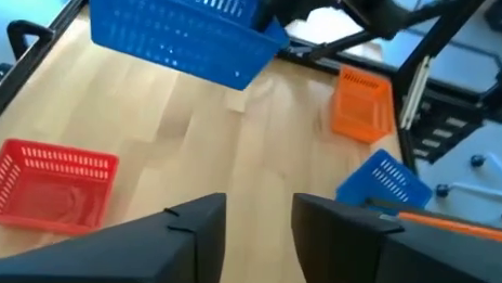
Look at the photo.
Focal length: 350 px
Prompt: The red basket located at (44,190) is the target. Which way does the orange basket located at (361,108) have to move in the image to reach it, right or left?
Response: Left.

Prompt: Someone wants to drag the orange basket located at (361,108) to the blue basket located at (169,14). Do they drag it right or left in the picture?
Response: Left.

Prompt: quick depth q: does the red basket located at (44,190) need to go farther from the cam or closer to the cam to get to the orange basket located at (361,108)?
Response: Farther.

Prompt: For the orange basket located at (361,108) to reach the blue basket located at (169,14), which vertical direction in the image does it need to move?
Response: Up.

